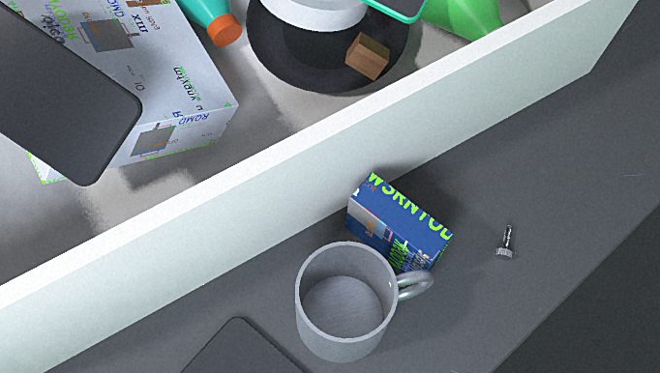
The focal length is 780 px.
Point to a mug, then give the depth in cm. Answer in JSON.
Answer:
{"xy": [349, 299], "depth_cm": 65.6}

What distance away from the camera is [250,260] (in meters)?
0.670

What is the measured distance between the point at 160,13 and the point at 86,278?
27.4 centimetres

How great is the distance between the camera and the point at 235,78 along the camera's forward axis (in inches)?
28.74

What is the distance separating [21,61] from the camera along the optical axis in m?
0.548

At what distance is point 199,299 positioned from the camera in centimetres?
65.6

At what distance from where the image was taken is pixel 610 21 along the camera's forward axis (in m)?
0.645

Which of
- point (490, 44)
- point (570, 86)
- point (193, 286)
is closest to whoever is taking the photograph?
point (490, 44)

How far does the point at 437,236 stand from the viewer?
0.603 m

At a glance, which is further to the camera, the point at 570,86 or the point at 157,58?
the point at 570,86

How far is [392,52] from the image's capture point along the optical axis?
726 millimetres

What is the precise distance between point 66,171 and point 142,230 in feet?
0.326

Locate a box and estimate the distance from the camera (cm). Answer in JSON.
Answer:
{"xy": [395, 226], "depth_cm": 60.4}

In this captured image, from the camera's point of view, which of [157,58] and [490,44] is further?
[157,58]

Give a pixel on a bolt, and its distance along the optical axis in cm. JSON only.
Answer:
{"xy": [504, 249], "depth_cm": 66.5}

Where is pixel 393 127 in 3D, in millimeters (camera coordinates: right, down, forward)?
(47, -44, 579)

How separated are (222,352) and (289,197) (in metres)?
0.145

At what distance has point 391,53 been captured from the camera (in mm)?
726

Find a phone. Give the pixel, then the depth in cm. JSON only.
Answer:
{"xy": [30, 84], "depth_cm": 55.0}

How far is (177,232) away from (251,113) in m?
0.216

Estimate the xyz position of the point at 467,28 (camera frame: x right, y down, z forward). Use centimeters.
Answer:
(12.4, -14.2, 69.3)
